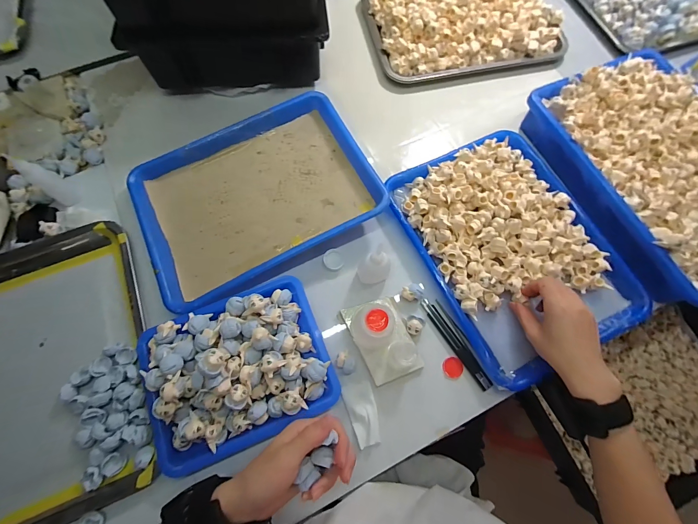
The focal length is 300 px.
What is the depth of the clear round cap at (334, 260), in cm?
43.5
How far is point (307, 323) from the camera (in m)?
0.328
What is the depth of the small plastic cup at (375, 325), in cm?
37.4
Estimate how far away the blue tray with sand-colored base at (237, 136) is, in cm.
45.2
